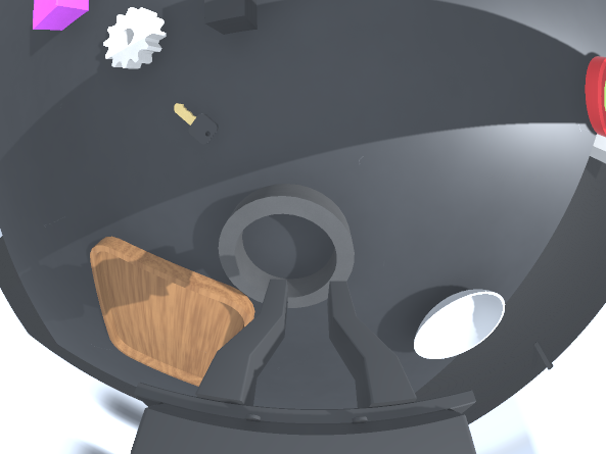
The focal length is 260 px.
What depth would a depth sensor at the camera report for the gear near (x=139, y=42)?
115 mm
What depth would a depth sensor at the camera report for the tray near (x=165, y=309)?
255 mm
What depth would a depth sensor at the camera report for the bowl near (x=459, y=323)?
249 mm
